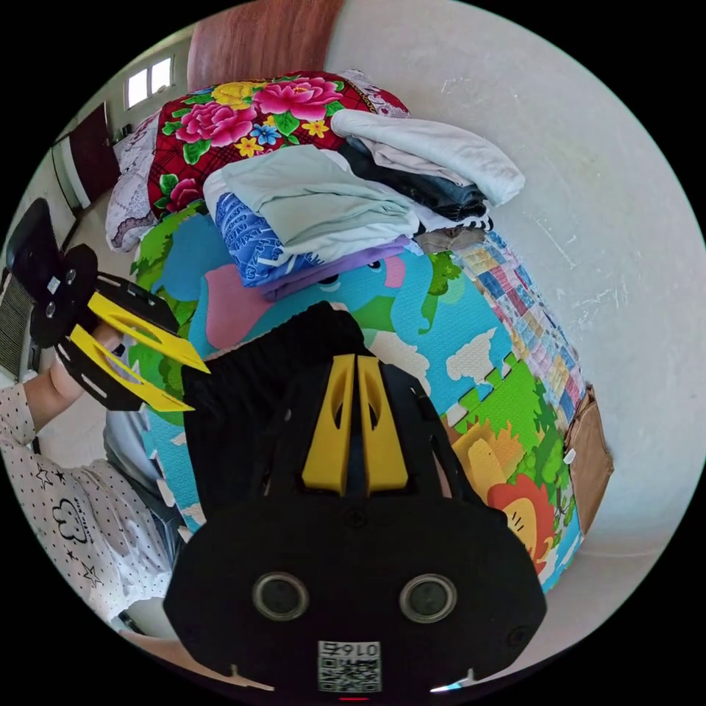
**Q: distance between the spot at <521, 337> and the spot at <491, 262>?
Options: 51.4 cm | 25.7 cm**
25.7 cm

**is the spot at <521, 337> nearer to camera compared to the spot at <469, 189>
Options: No | Yes**
No

**Is the gap between the camera and the spot at <491, 262> smaller than 20 cm?
Options: Yes | No**
No

**Depth to the spot at <407, 348>, please.
Options: 14.2 cm | 36.2 cm | 22.7 cm | 8.9 cm**
36.2 cm

**From the camera's viewpoint, is the spot at <474, 199> closer in than the spot at <464, 191>?
Options: No | Yes**
No

**Depth to the spot at <357, 262>, please.
Options: 67.0 cm | 38.9 cm | 22.6 cm**
38.9 cm

**Find the distance between the spot at <469, 189> and the spot at <474, 199>.
Options: 6.6 cm | 13.2 cm**
13.2 cm

